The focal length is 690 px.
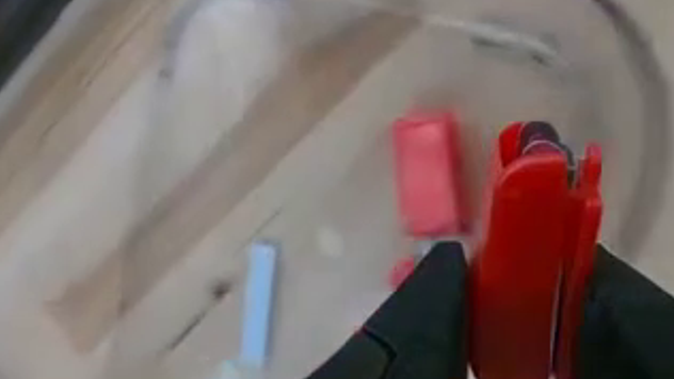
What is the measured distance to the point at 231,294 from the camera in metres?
0.254

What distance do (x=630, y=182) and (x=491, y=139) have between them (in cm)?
4.4

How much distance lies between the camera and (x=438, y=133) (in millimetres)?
211

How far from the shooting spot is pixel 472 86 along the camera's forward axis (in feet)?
0.691

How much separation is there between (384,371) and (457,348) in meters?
0.019

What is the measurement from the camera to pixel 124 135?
0.260 m

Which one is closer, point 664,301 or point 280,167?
point 664,301

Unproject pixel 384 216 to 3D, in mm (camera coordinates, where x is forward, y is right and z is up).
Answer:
(228, 16, -9)

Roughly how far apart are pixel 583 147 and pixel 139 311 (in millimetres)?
170

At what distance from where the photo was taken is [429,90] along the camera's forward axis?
21.6 cm

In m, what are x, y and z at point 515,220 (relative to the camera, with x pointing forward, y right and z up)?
(0.092, 0.024, -0.004)

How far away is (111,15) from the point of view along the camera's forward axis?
255mm

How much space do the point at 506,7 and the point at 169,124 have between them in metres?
0.124

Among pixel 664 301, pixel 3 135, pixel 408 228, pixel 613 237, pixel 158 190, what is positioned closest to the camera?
pixel 664 301

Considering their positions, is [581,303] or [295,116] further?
[295,116]

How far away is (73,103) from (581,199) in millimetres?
219

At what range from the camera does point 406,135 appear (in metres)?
0.216

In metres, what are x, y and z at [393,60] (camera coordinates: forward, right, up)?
(0.219, 0.018, 0.041)

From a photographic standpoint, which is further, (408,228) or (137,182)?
(137,182)

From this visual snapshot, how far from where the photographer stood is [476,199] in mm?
215

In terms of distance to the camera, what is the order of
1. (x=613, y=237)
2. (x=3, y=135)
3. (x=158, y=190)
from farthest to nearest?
(x=3, y=135)
(x=158, y=190)
(x=613, y=237)

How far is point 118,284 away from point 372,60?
128mm

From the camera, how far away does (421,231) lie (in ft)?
0.719
